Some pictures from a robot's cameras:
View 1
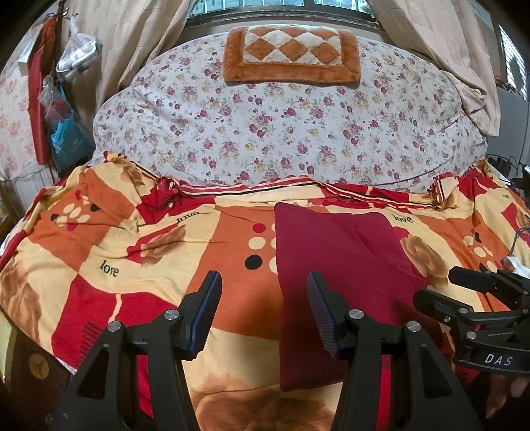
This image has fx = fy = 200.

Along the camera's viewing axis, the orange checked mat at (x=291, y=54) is 42.8 cm out.
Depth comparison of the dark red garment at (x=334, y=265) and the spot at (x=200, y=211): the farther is the spot at (x=200, y=211).
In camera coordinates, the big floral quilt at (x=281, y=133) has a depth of 49.8 cm.
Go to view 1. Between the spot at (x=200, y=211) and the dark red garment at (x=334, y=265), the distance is 33.5 cm.
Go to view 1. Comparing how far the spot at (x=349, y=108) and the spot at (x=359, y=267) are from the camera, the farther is the spot at (x=349, y=108).
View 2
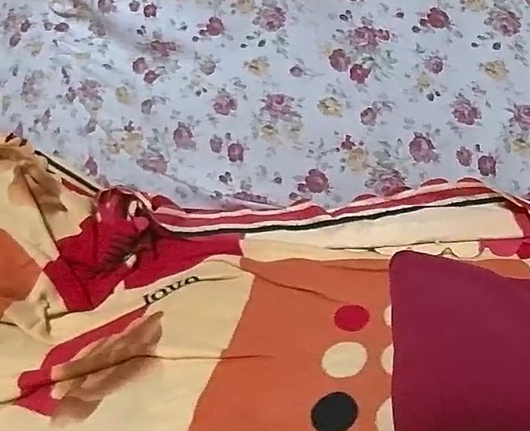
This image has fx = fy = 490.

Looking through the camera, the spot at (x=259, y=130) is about 51.7 cm away.
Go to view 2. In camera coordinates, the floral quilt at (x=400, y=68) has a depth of 47.3 cm.
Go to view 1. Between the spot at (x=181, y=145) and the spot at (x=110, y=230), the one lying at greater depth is the spot at (x=181, y=145).
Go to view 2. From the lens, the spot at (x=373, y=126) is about 47.9 cm away.
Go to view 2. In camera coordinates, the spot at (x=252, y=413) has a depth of 27.1 cm.
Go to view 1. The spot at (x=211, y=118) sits 52.2 cm from the camera.
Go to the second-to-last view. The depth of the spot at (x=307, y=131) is 49.6 cm.
